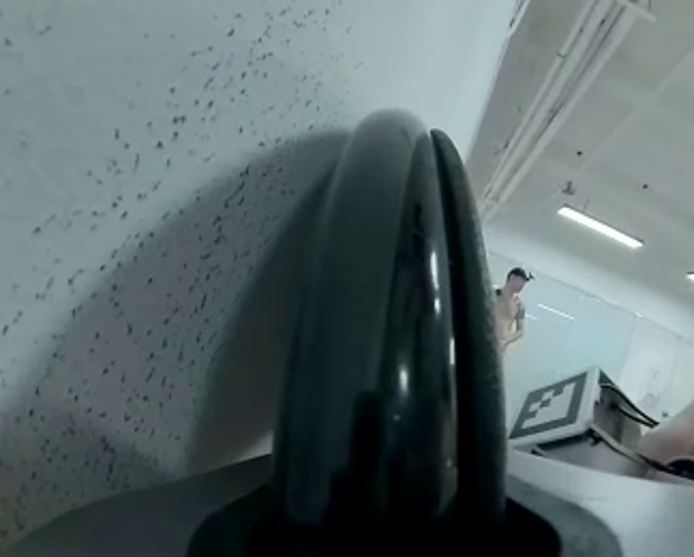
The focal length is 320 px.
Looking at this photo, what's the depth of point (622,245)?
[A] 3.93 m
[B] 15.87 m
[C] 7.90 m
A
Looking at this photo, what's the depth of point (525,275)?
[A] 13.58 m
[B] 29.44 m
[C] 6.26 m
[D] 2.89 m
D
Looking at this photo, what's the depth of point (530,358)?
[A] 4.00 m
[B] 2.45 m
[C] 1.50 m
A
